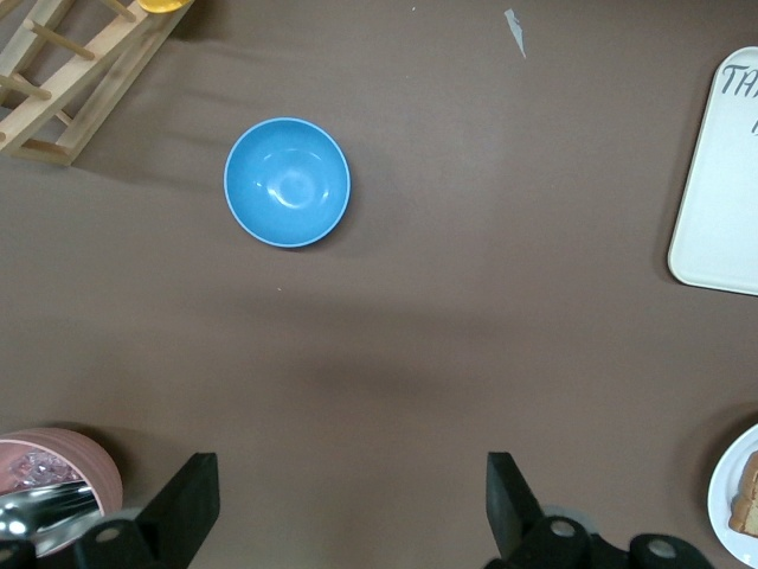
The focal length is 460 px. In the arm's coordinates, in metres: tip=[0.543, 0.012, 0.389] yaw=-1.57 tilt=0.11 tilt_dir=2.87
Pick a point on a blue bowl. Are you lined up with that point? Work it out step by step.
Blue bowl: pixel (286, 174)
Where the gripper would land: (384, 277)
Offset right in the image ≈ -0.108 m
Offset up in the image ≈ 0.122 m
Image right, in the arm's axes = (cos(yaw), sin(yaw)) = (cos(-1.57), sin(-1.57)) = (0.001, -1.000)
Image up, in the arm's axes = (-sin(yaw), cos(yaw)) = (1.000, 0.001)
Move = offset right × image right + offset up × image up = -0.108 × (0.001, -1.000) + 0.122 × (1.000, 0.001) = (0.122, 0.108) m
New position = tip + move = (0.543, 0.012) + (0.122, 0.108) = (0.665, 0.120) m
Distance to move = √(0.122² + 0.108²) = 0.163 m
Lined up (within 0.02 m)? 0.163 ≥ 0.02, so no
